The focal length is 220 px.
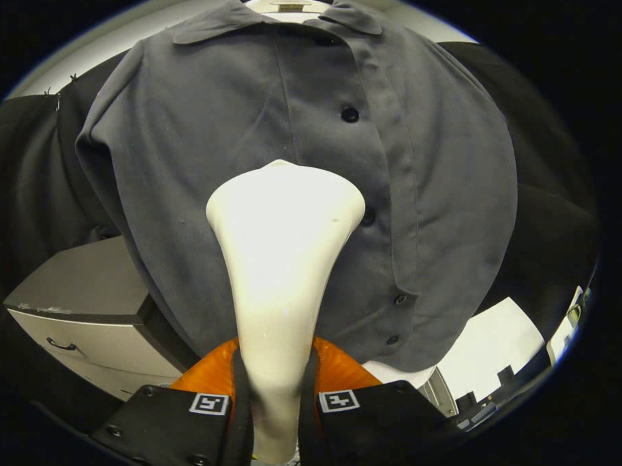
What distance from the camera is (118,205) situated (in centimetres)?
12.5

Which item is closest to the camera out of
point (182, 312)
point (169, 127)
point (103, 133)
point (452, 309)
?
point (103, 133)

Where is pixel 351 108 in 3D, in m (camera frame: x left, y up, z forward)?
(-0.038, 0.115, 0.152)

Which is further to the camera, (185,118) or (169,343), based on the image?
(169,343)

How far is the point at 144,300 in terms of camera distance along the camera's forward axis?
0.587 ft

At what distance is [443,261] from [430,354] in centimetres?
18.7

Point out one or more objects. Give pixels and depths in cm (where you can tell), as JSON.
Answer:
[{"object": "shirt", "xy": [215, 127], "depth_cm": 14.6}, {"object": "hanger", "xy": [285, 1]}, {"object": "cabinet", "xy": [92, 311], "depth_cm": 15.1}, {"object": "steamer", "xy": [283, 263], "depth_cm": 10.3}]

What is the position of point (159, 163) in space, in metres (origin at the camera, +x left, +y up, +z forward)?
(0.118, 0.067, 0.141)

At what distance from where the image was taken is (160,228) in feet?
0.48

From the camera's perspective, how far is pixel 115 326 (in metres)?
0.15

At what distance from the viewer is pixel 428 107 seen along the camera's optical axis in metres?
0.16

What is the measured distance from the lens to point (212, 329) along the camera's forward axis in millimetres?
182

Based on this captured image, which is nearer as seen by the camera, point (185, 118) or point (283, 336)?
point (283, 336)

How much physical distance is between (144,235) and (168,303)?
7.3 cm

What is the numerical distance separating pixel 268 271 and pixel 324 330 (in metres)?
0.14

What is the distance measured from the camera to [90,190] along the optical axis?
2.127ft

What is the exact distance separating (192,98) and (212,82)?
2.3 cm

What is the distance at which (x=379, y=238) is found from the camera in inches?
7.31
